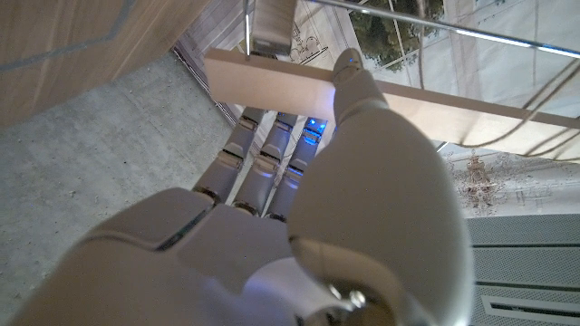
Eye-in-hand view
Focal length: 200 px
**How much deeper does the surface at x=201, y=60 sit in the image than the surface at x=75, y=23, in m? Answer in a sentence.**
The depth of the surface at x=201, y=60 exceeds that of the surface at x=75, y=23 by 0.366 m.

**Give me the range from the camera to the slat located at x=273, y=83. Measure in m. Answer in a sentence.**
Judging by eye, the slat located at x=273, y=83 is 0.126 m from the camera.

**Which is the more faraway one, the surface at x=430, y=87 or the surface at x=151, y=165? Answer in a sentence.**
Of the surface at x=430, y=87 and the surface at x=151, y=165, the one sitting further away is the surface at x=151, y=165.

**Say which is nearer to the lens: the surface at x=75, y=27 or the surface at x=202, y=108. Answer in a sentence.**
Between the surface at x=75, y=27 and the surface at x=202, y=108, the one closer to the camera is the surface at x=75, y=27.

**How far from the camera would you say the surface at x=254, y=91 is, in m? Answer in a sentence.**
Relative to the camera, the surface at x=254, y=91 sits at a depth of 0.131 m.

